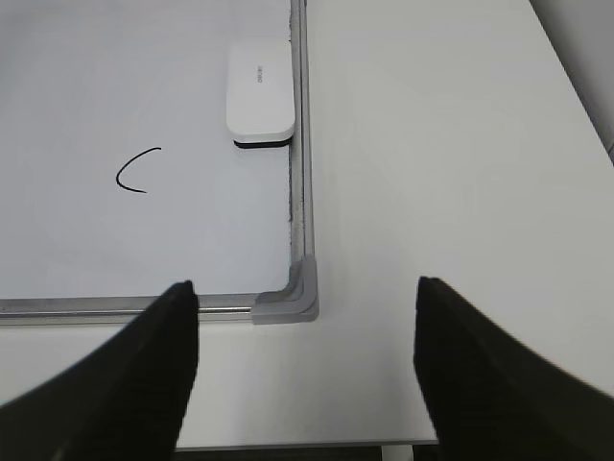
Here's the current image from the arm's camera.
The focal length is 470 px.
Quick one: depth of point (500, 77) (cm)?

49.2 centimeters

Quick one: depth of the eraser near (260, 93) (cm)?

45.1 centimeters

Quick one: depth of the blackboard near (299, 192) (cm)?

39.1 centimeters

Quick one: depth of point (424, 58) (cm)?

51.5 centimeters

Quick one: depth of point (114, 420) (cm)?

7.2 centimeters

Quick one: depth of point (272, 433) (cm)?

28.8 centimeters

